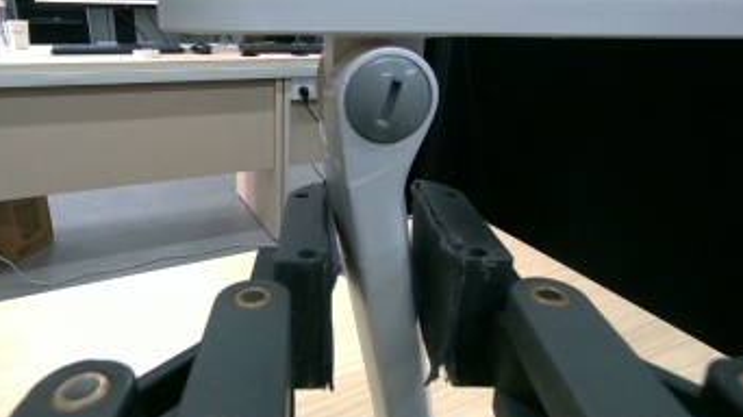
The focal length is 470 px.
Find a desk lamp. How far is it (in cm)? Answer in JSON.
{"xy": [381, 1], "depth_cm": 6.3}
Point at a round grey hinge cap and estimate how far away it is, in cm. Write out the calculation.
Position in the image: (387, 94)
Edge pixels: (346, 98), (431, 98)
Span in the image = 431 − 346 = 85 px
Real span ≈ 1.4 cm
Distance = focal length × real span ÷ span in the image = 470 × 1.4 ÷ 85 = 7.7 cm
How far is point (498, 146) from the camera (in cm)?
147.8
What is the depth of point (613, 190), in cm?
118.8
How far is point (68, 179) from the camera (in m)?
1.548
